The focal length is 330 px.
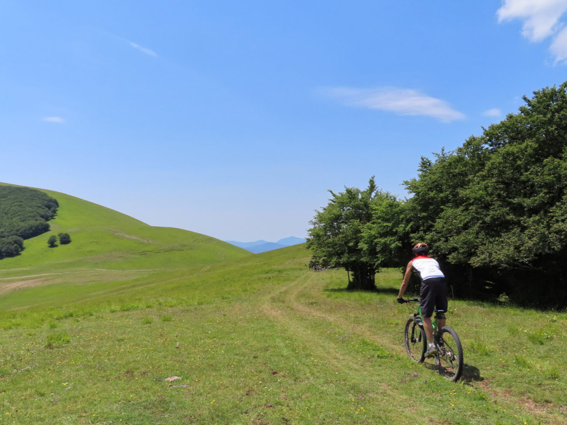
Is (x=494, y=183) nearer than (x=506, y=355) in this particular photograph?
No

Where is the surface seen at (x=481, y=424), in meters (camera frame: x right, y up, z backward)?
(4.02, -4.31, -6.76)

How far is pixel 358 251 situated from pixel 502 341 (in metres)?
31.1

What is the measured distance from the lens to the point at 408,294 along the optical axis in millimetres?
36850

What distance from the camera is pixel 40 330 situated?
21479 mm

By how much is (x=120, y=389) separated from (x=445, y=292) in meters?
10.1

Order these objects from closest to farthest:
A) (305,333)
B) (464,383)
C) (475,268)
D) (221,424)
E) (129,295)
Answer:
1. (221,424)
2. (464,383)
3. (305,333)
4. (475,268)
5. (129,295)

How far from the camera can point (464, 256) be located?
30.0m

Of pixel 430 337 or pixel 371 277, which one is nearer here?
pixel 430 337

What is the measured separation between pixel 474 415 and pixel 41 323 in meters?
27.9

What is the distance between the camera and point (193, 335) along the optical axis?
17916 millimetres

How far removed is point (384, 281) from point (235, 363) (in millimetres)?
43444

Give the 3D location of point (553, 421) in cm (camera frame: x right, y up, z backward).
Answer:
(549, -424, -675)

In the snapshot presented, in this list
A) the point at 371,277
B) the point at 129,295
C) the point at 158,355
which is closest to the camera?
the point at 158,355

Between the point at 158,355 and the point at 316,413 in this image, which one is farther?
the point at 158,355

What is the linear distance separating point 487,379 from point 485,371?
710mm

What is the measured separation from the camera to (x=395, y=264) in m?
40.4

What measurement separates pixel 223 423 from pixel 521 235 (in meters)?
26.9

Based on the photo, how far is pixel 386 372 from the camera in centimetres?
1040

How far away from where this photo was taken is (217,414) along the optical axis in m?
7.89

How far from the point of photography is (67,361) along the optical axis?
13.8 m

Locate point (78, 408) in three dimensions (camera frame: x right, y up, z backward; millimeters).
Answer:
(-5296, -5066, -8710)

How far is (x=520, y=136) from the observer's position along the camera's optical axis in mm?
30849
